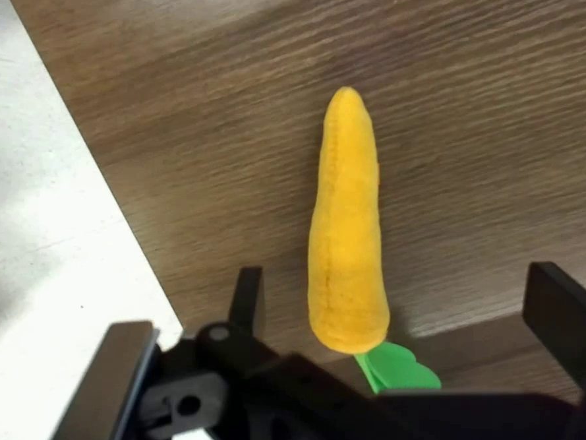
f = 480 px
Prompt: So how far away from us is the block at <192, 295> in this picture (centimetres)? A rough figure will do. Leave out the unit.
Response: Not in the image

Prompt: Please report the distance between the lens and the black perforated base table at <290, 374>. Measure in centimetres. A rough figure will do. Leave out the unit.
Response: Not found

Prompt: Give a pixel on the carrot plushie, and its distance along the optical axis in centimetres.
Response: <348, 226>, 18 cm

